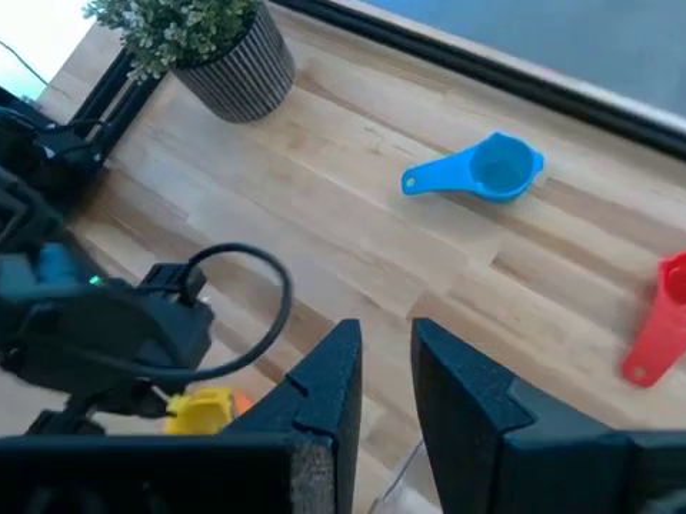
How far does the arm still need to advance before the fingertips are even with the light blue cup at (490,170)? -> The light blue cup at (490,170) is 38.3 cm ahead.
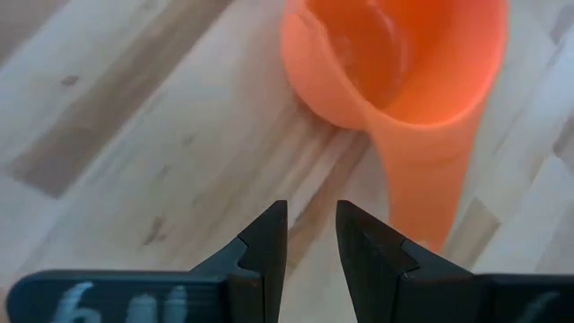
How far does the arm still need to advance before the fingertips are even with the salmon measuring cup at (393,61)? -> The salmon measuring cup at (393,61) is 7.2 cm ahead.
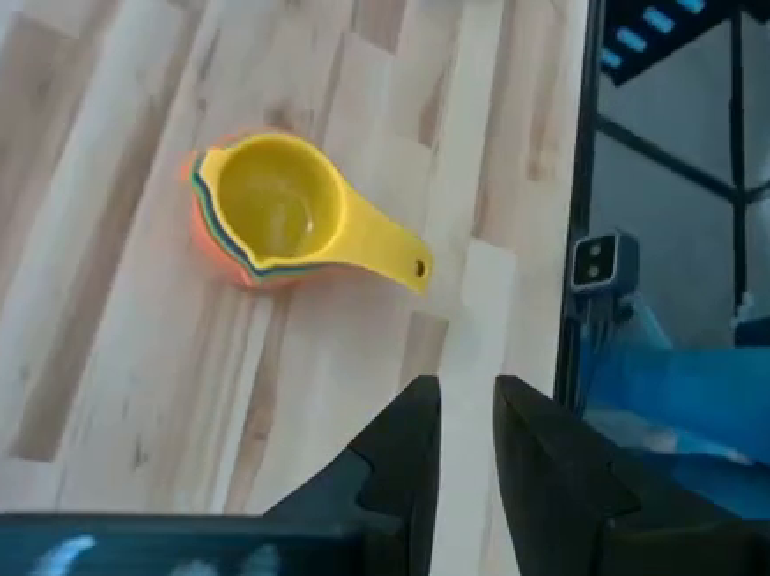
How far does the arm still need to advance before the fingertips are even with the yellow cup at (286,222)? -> The yellow cup at (286,222) is 25.0 cm ahead.
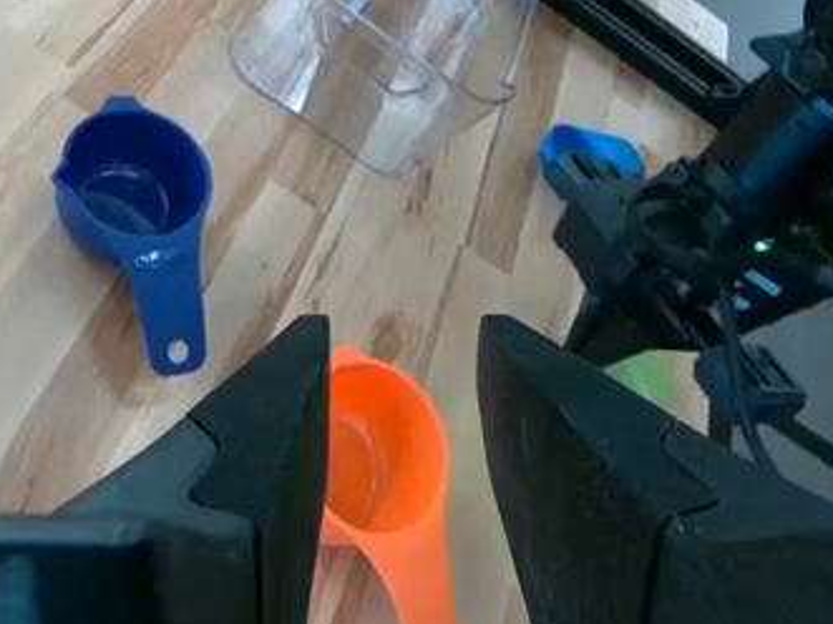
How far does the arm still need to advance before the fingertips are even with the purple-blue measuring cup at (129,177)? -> The purple-blue measuring cup at (129,177) is 33.6 cm ahead.
